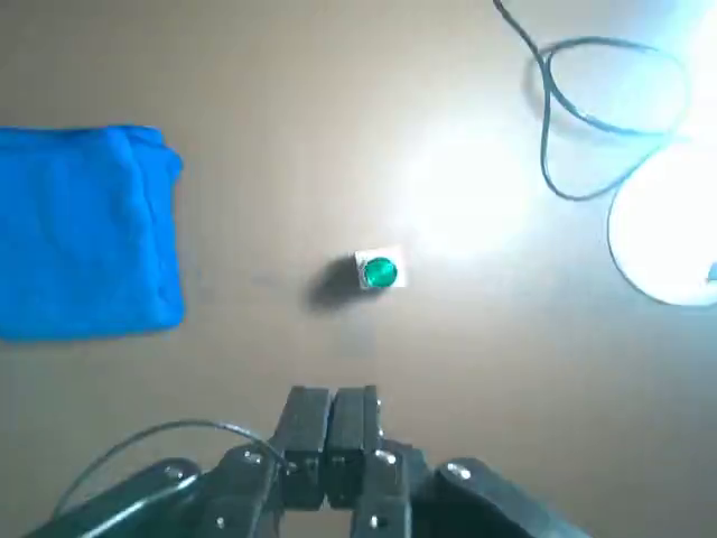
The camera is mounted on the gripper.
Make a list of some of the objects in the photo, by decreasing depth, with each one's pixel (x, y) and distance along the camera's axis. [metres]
1. black cable: [542, 57]; 0.366 m
2. blue folded cloth: [87, 232]; 0.363 m
3. green push button: [379, 272]; 0.308 m

